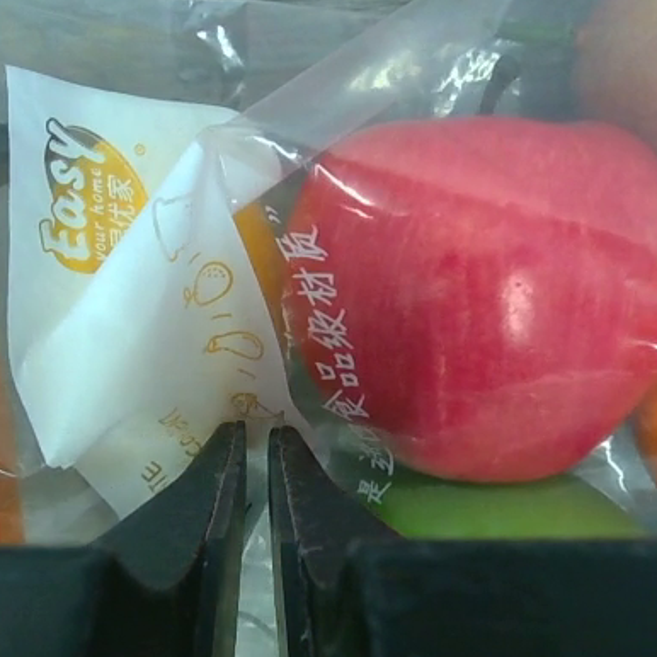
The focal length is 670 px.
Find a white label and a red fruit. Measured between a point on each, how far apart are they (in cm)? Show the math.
White label: at (121, 285), depth ≈ 12.2 cm
Red fruit: at (496, 319), depth ≈ 11.3 cm
Offset in the image plane ≈ 6.6 cm
Depth offset = 12.2 - 11.3 = 0.9 cm
Distance = sqrt(offset in the image plane^2 + depth offset^2) = sqrt(6.6^2 + 0.9^2) = 6.7 cm
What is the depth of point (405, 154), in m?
0.118
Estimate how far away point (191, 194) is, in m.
0.115
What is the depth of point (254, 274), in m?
0.123
